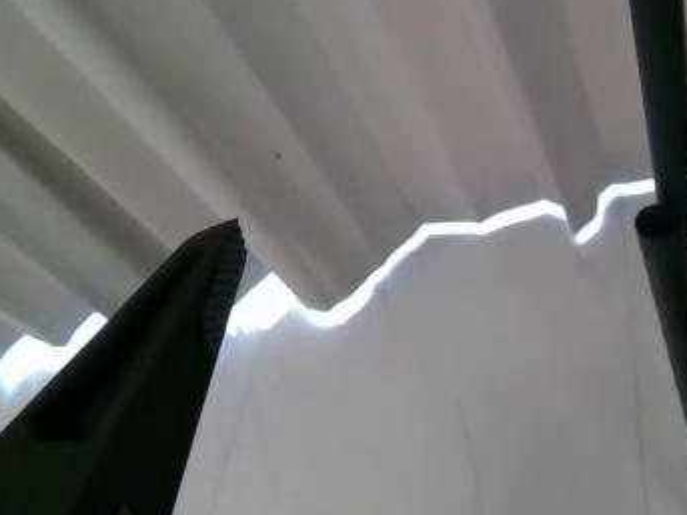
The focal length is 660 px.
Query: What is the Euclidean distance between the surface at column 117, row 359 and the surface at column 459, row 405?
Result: 103.6 centimeters
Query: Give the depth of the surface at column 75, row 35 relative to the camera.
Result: 93.0 centimeters
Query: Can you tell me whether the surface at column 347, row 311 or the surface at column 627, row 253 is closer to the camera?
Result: the surface at column 627, row 253
